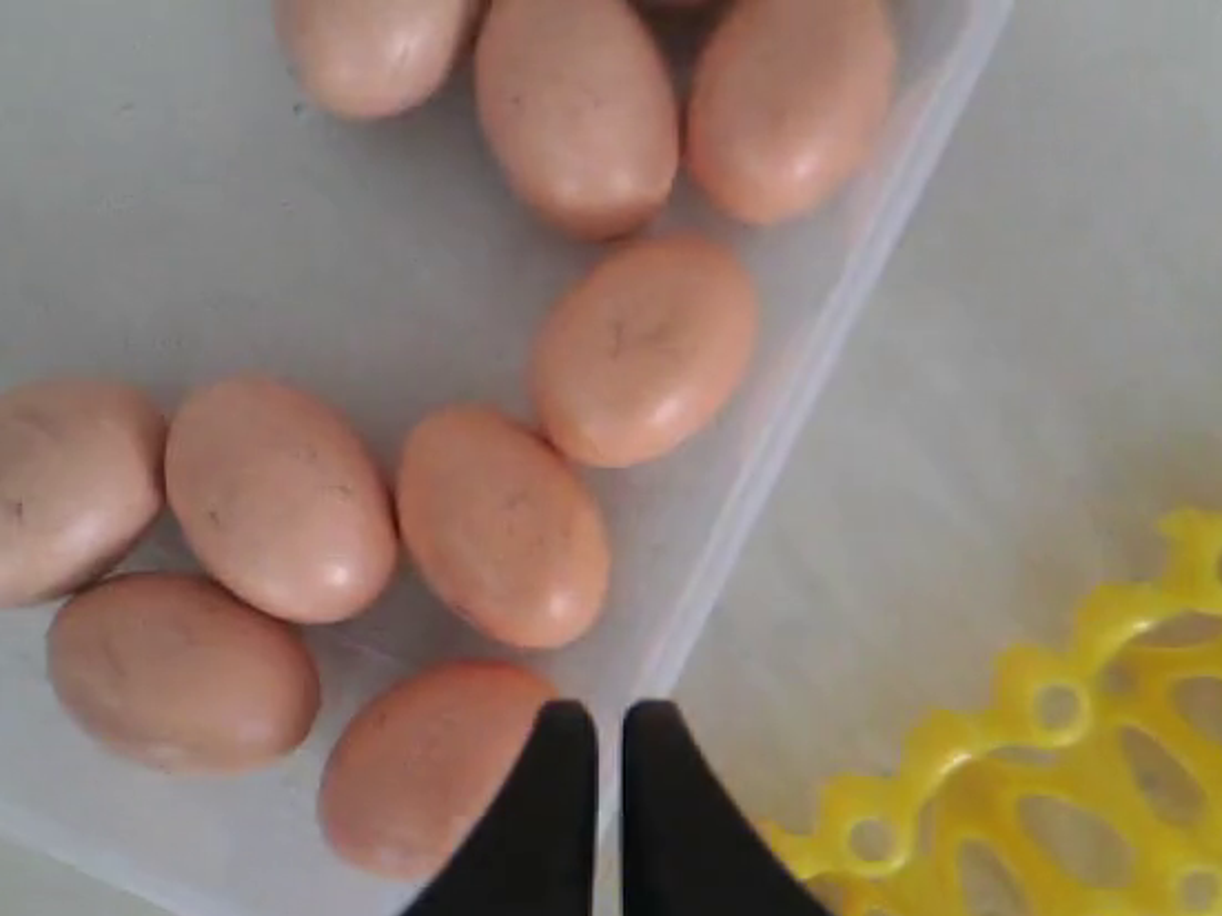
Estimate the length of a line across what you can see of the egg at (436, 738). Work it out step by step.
Real size ≈ 5.0 cm
Edge pixels: (353, 864), (487, 663)
Apparent size = sqrt((487 - 353)^2 + (864 - 663)^2) = 242 px
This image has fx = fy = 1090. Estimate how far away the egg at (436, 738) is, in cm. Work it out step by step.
Distance from the camera = focal length * real size / apparent size = 1090 * 5.0 / 242 = 22.5 cm
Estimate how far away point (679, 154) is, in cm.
26.5
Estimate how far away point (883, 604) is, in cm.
27.8
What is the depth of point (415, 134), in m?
0.269
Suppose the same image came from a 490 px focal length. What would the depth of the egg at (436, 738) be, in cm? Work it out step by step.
Distance from the camera = focal length * real size / apparent size = 490 * 5.0 / 242 = 10.1 cm
